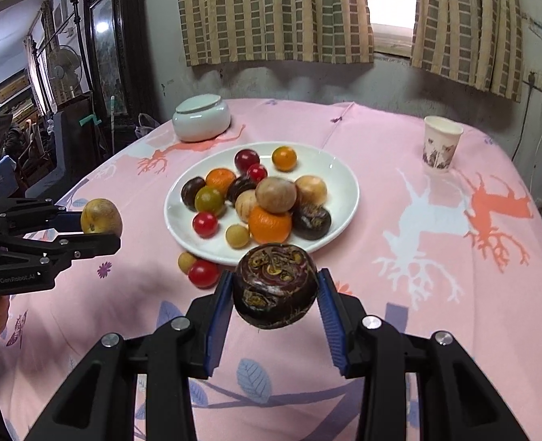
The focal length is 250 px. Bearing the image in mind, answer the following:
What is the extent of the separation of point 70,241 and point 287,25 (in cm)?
103.5

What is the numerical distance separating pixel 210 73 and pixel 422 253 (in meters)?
1.325

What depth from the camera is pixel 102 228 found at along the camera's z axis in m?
0.162

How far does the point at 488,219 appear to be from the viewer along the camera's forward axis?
0.247 m

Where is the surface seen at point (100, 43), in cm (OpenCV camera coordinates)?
(-113.9, -114.7, 102.3)

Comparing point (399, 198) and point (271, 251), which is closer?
point (271, 251)

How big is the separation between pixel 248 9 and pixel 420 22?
0.736 metres

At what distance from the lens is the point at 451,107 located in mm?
743

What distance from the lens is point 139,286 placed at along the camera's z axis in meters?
0.258

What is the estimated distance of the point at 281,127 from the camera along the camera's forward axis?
1.676ft

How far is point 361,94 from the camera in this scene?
36.02 inches

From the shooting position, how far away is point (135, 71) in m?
1.115

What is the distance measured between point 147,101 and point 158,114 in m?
0.134

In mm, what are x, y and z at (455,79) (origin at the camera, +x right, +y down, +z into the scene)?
(629, -477, 572)

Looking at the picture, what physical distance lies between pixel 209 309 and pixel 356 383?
0.516 ft

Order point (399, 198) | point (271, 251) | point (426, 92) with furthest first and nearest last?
point (426, 92) > point (399, 198) > point (271, 251)

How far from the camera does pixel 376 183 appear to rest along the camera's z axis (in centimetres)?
34.8

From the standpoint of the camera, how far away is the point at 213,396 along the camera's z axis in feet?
0.548

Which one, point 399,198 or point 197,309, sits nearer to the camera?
point 197,309

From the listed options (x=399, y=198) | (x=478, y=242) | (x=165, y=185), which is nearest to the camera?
(x=478, y=242)

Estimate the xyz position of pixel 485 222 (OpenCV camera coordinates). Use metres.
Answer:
(0.293, 0.006, 0.247)

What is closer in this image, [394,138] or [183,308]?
[183,308]

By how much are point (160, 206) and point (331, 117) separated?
412mm
